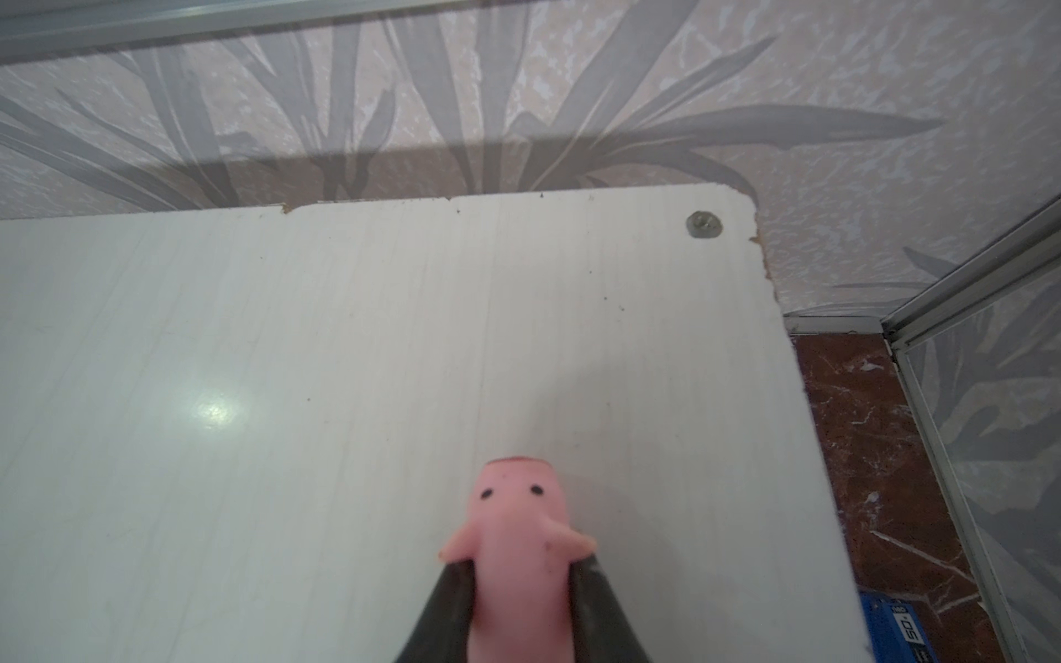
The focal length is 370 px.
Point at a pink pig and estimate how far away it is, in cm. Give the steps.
Location: (517, 537)
Endpoints: (441, 559), (580, 559)
Size in pixels = 580 − 441 = 139 px
Physical size ≈ 2.9 cm
Depth = focal length × physical size ÷ size in pixels = 370 × 2.9 ÷ 139 = 7.7 cm
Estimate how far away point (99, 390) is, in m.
0.142
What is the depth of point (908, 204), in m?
0.338
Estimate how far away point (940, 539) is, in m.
0.367
